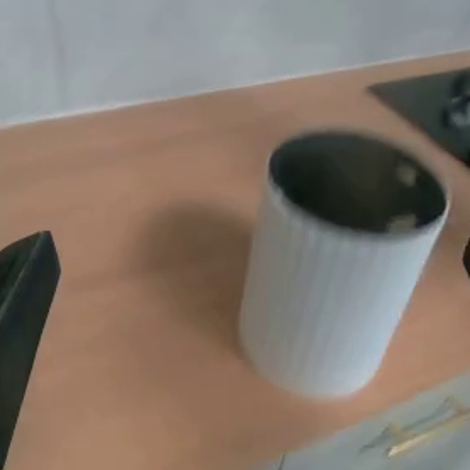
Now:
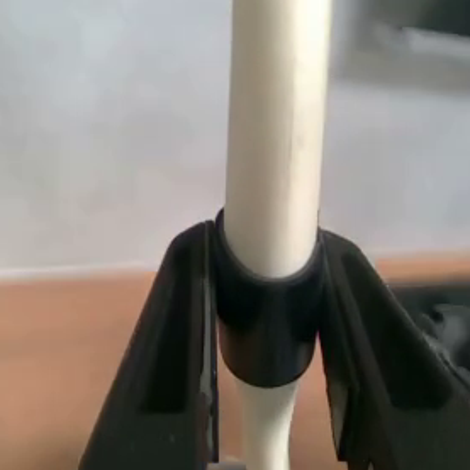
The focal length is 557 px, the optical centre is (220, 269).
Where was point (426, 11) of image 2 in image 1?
out of view
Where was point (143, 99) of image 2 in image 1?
out of view
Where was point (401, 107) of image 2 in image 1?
out of view
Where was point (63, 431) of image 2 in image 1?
[187, 192]
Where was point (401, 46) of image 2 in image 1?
out of view
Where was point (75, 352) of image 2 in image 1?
[175, 143]
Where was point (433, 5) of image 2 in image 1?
out of view
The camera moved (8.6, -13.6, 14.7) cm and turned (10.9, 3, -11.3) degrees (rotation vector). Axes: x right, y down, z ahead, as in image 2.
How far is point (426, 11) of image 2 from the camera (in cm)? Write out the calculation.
In image 1: out of view, so can't triangulate
Estimated depth ~ 62.5 cm
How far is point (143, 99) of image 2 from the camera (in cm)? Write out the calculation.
In image 1: out of view, so can't triangulate
Estimated depth ~ 60.7 cm
